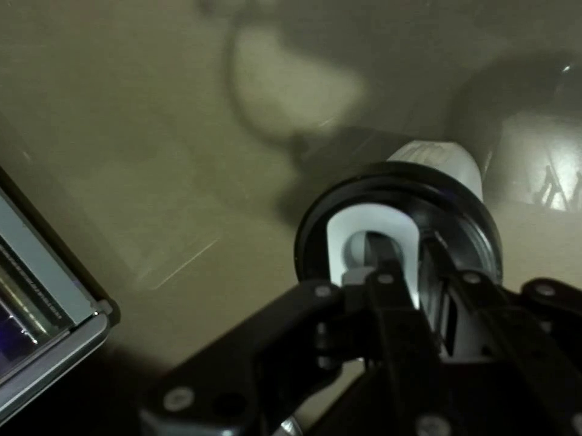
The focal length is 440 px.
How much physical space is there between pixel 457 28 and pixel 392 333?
254 mm

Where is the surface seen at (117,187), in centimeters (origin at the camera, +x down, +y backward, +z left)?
(-3.1, -46.5, 17.4)

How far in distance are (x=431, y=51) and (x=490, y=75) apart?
0.140 feet

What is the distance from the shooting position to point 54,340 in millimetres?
464

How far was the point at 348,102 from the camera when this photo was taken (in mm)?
331

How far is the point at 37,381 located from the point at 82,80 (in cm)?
28.3

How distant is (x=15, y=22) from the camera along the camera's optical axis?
1.421 ft

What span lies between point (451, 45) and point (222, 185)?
0.22 m

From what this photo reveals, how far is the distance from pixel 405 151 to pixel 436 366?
0.732ft

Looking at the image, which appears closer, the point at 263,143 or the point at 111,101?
the point at 263,143

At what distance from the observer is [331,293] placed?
119 mm

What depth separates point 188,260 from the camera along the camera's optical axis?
0.47 m

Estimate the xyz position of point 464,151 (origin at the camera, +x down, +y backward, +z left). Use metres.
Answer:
(-0.047, -0.301, -0.121)

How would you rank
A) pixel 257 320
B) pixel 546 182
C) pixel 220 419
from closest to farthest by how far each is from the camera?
1. pixel 220 419
2. pixel 257 320
3. pixel 546 182

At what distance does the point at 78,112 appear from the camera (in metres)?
0.45

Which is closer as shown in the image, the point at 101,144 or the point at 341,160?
the point at 341,160

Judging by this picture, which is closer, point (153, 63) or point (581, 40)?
point (581, 40)

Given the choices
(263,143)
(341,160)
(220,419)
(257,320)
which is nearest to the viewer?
(220,419)

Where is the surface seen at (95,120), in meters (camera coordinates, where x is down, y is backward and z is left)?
(-0.093, -0.441, 0.185)

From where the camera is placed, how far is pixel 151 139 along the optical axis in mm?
422

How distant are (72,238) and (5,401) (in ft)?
0.58

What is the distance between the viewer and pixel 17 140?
496 mm

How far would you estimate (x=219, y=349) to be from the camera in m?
0.10
